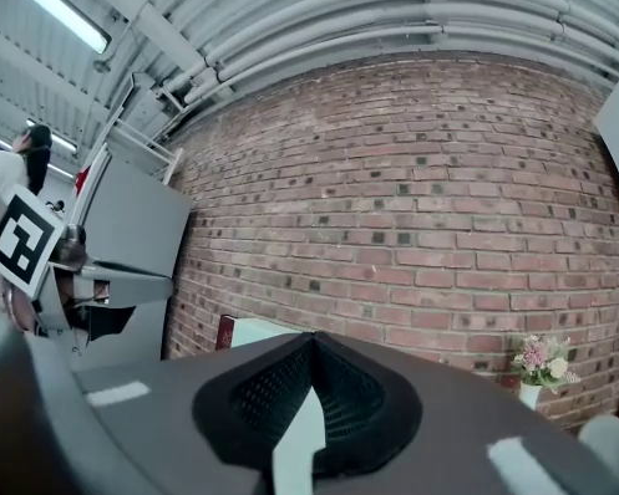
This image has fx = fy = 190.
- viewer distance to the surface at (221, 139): 116.5 centimetres.
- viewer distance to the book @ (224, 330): 66.4 centimetres.
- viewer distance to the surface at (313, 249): 65.3 centimetres.
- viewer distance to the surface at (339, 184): 67.3 centimetres.
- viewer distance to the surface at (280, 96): 101.7 centimetres.
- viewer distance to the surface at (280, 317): 64.0 centimetres.
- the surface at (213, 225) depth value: 92.4 centimetres.
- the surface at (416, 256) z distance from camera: 50.8 centimetres.
